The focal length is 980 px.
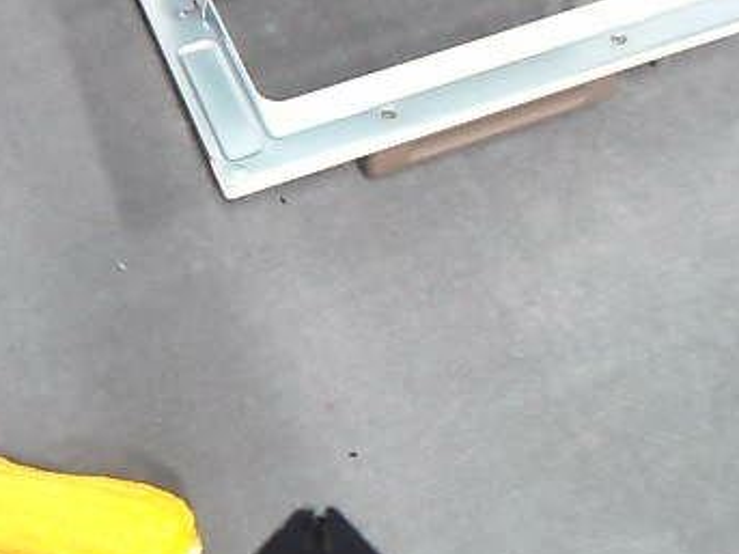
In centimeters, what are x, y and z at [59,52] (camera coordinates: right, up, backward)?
(-16.5, 11.9, -52.3)

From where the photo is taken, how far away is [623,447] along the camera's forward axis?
442mm

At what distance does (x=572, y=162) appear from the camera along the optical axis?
0.512 meters

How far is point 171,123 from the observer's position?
0.508 m

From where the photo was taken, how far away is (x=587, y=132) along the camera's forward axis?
521 millimetres

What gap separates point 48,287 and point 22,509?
0.126 meters

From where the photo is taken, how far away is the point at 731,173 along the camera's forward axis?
51.4 centimetres

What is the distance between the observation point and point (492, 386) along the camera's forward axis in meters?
0.452

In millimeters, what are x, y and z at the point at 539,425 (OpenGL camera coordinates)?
(77, -68, -445)

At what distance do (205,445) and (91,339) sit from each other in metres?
0.075

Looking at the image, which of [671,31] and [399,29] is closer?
[671,31]

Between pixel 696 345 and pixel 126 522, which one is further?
pixel 696 345

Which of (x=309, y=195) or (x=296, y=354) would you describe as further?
(x=309, y=195)

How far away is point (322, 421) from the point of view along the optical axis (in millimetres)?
439

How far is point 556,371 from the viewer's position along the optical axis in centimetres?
45.7

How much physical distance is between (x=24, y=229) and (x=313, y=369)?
159 millimetres

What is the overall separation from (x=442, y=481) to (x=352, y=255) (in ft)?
0.393
